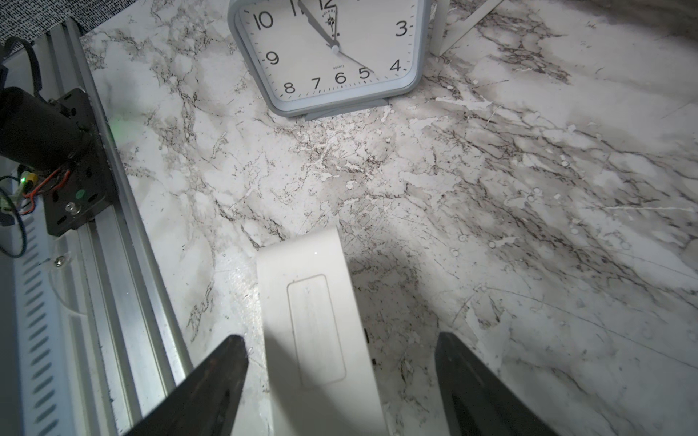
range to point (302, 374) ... 94 millimeters
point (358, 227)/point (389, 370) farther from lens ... point (358, 227)
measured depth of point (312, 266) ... 110 millimeters
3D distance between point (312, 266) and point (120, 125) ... 350 millimeters
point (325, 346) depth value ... 97 millimeters
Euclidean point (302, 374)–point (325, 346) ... 13 millimeters
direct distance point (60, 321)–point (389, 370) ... 289 millimeters
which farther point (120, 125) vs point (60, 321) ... point (120, 125)
